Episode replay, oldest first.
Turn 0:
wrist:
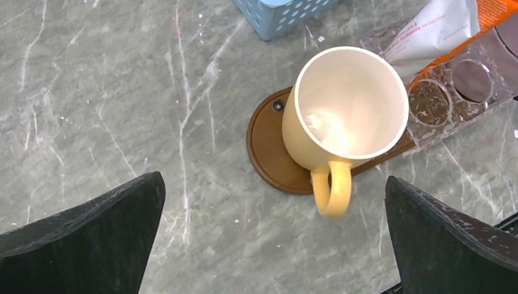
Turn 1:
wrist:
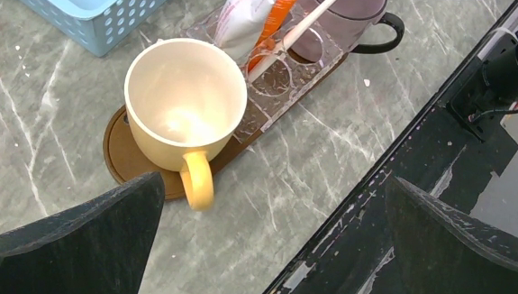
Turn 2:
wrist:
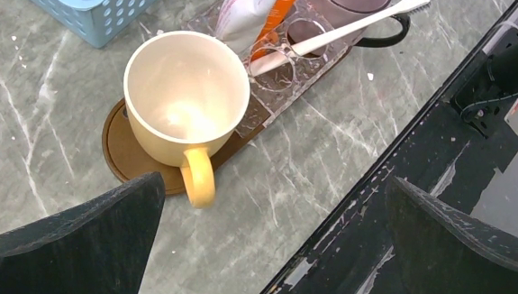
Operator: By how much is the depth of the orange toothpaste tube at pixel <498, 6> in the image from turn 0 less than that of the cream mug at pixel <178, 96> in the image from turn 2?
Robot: 93 millimeters.
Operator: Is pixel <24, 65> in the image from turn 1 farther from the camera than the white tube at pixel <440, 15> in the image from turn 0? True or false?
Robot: True.
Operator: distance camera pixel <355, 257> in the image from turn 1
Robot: ~393 millimeters.
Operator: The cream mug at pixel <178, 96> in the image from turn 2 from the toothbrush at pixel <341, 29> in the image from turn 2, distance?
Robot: ~148 millimeters.
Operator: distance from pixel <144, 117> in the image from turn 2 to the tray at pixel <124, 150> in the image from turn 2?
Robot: ~35 millimeters.
